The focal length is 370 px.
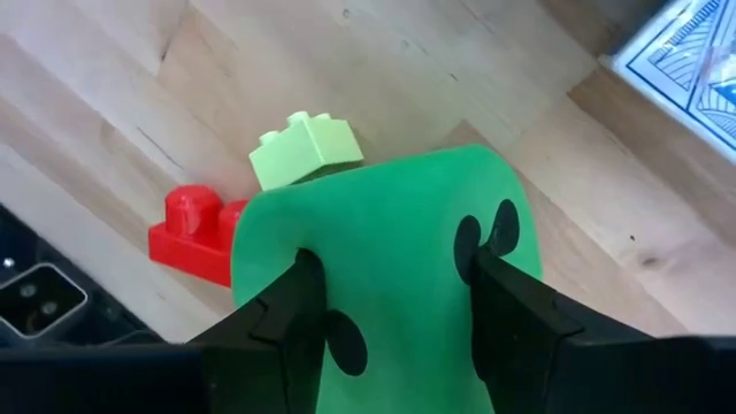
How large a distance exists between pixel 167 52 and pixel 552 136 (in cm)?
14.5

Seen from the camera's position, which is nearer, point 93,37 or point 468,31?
point 468,31

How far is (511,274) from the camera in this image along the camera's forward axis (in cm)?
8.8

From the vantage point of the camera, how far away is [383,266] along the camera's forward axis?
82 mm

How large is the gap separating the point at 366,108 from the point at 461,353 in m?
0.087

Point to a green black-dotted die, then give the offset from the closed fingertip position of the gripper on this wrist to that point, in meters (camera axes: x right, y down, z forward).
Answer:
(391,240), offset (-0.005, -0.011, -0.027)

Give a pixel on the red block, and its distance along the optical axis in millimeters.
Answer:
(193, 235), 162 millimeters

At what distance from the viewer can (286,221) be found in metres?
0.100

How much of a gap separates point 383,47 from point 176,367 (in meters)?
0.114

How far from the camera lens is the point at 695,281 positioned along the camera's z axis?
0.132 m

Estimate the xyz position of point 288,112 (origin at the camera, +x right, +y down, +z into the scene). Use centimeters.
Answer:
(-3.0, -3.5, 14.3)

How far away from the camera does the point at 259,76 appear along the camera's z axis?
13.9cm

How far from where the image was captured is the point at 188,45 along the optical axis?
14.1cm

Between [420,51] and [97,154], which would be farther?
[97,154]

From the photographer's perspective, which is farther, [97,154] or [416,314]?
[97,154]

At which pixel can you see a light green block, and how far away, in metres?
[306,146], 0.119 metres

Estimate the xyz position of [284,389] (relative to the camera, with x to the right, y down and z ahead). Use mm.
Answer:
(-13, 30, 62)

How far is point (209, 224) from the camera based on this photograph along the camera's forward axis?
167mm

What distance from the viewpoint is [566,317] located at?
2.61 inches

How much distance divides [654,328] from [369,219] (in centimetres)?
13.5
